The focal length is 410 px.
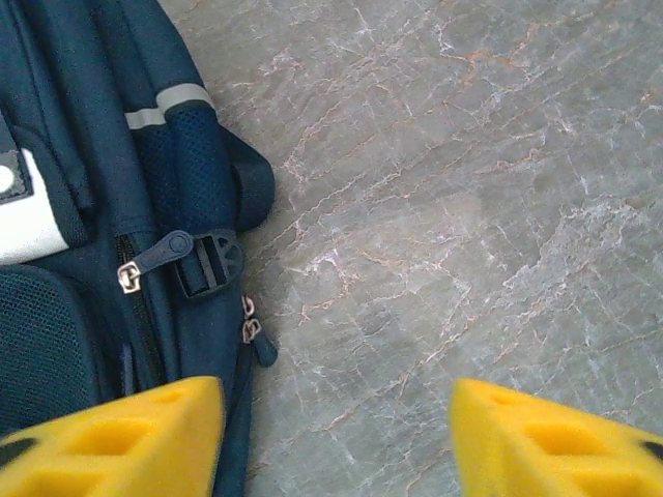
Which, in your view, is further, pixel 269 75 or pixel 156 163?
pixel 269 75

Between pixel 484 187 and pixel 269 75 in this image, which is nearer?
pixel 484 187

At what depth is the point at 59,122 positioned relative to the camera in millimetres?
208

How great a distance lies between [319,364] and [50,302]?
15.0cm

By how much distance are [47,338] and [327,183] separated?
182mm

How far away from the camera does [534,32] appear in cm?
28.8

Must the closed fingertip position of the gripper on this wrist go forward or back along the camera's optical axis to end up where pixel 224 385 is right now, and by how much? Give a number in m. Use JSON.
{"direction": "forward", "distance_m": 0.121}

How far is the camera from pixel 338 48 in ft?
0.990

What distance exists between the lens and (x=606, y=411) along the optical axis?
9.22 inches

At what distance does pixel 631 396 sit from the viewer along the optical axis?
235 millimetres

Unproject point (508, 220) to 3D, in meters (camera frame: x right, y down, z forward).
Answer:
(0.112, -0.016, 0.263)

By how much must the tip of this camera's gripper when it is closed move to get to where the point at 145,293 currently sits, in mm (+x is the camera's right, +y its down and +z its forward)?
(-97, -10, 112)

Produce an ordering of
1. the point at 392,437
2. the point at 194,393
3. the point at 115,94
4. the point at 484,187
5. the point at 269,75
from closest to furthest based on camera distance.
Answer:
the point at 194,393 → the point at 115,94 → the point at 392,437 → the point at 484,187 → the point at 269,75

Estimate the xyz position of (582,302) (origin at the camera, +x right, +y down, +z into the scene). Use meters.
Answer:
(0.152, 0.036, 0.248)

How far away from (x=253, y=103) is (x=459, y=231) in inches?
6.89

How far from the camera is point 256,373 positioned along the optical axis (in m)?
0.259

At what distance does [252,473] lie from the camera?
0.812ft

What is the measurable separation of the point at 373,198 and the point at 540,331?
0.440ft

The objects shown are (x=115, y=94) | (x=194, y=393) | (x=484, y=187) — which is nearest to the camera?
(x=194, y=393)

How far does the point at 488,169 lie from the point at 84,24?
0.252m

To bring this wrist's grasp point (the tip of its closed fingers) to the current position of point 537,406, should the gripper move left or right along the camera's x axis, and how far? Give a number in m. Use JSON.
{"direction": "right", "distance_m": 0.038}

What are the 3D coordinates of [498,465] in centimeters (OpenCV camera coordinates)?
(2.8, 3.8, 6.9)

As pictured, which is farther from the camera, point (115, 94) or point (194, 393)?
point (115, 94)

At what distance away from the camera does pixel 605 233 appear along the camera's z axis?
25.5 centimetres

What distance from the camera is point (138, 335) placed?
0.203m

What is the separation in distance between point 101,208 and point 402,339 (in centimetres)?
18.9

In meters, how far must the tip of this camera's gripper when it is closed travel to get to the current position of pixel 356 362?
0.166
